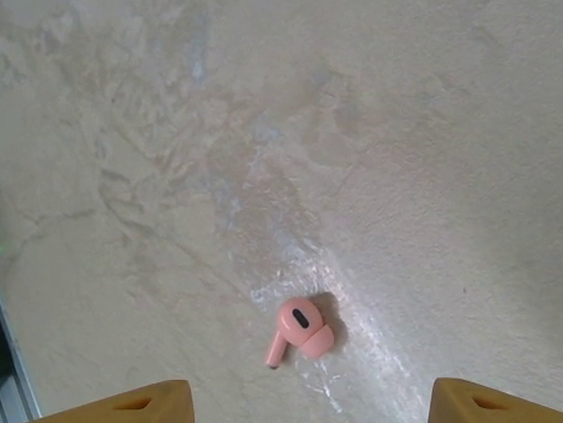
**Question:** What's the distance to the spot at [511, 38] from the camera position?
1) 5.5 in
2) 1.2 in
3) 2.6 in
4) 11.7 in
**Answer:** 1)

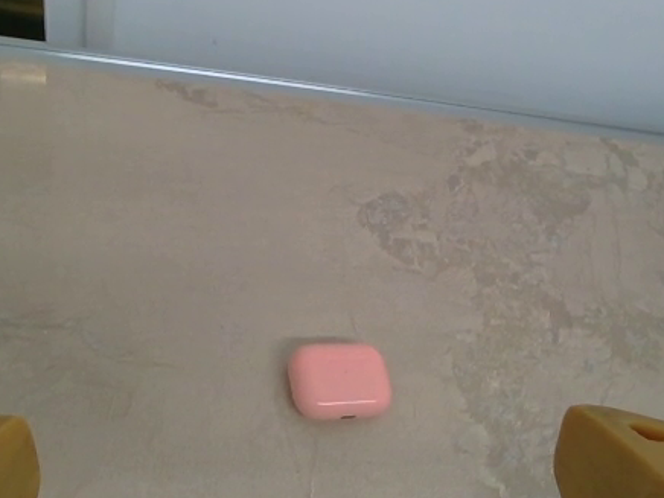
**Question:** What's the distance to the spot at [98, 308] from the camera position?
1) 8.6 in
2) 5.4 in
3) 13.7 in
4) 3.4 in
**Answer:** 3)

